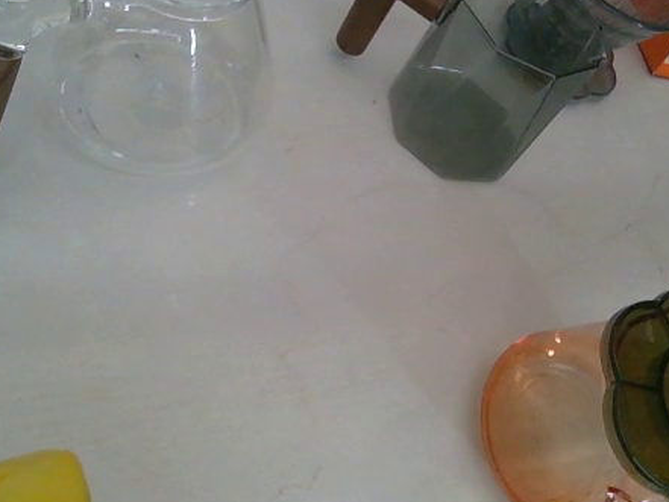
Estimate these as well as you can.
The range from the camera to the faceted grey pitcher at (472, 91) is 30.4 centimeters.
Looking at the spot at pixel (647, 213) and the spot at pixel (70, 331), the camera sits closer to the spot at pixel (70, 331).
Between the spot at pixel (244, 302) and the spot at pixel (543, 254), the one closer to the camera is the spot at pixel (244, 302).
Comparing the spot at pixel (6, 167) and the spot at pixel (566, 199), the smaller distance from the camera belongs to the spot at pixel (6, 167).
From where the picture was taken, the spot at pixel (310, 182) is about 32.8 centimeters away.
